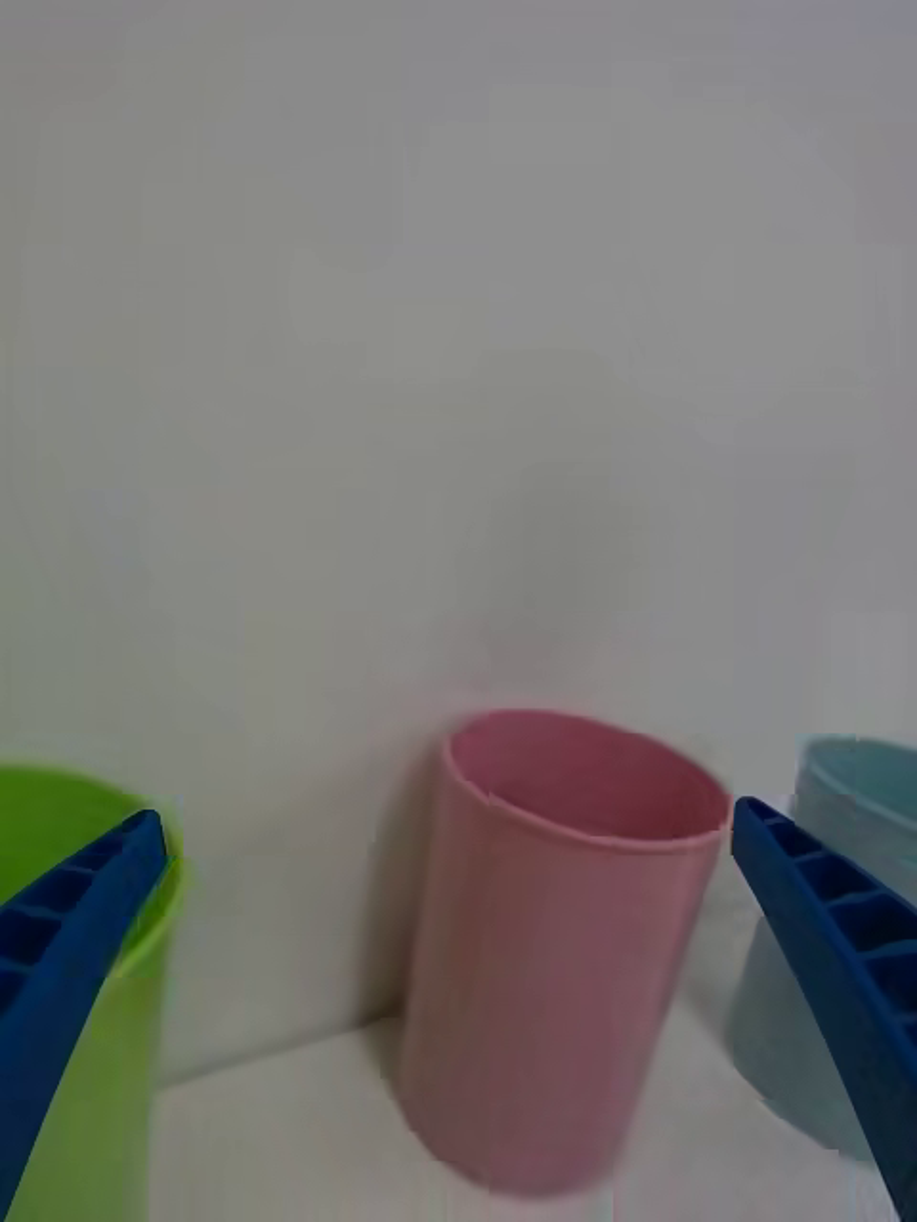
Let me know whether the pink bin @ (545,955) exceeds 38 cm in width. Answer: no
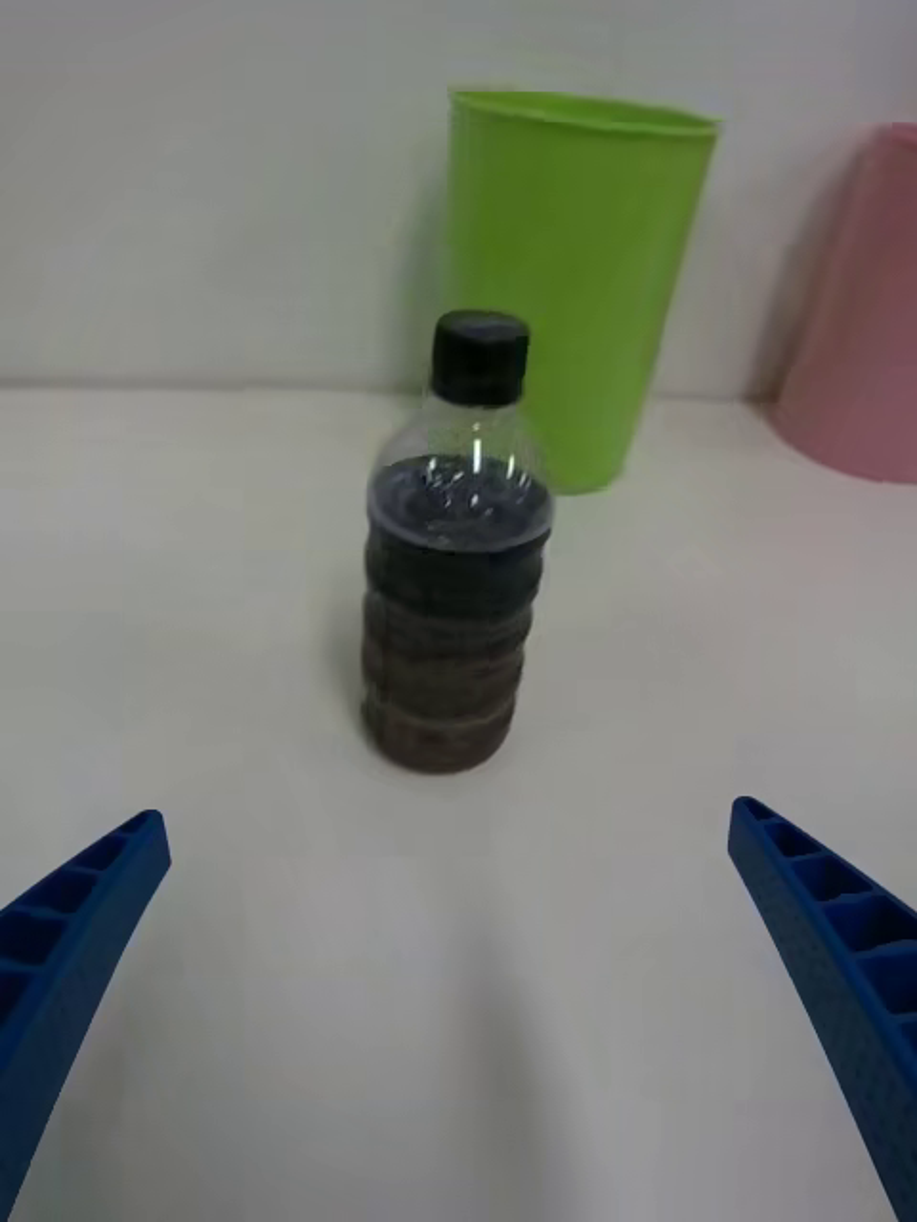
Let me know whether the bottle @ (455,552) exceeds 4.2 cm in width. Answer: yes
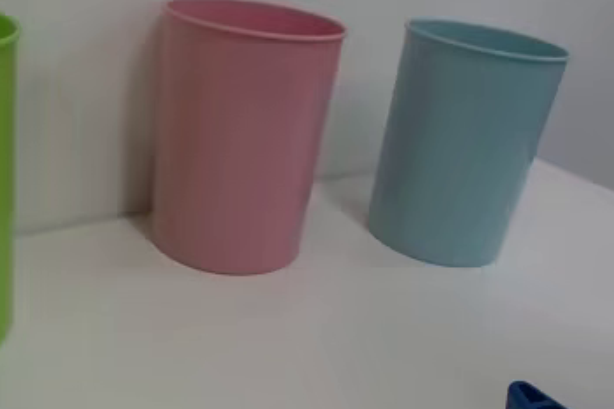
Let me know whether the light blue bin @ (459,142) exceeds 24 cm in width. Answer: no
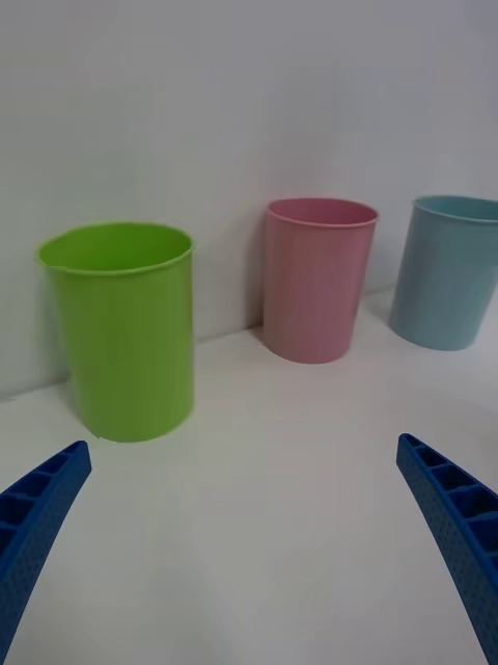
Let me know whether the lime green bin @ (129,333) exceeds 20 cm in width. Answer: no
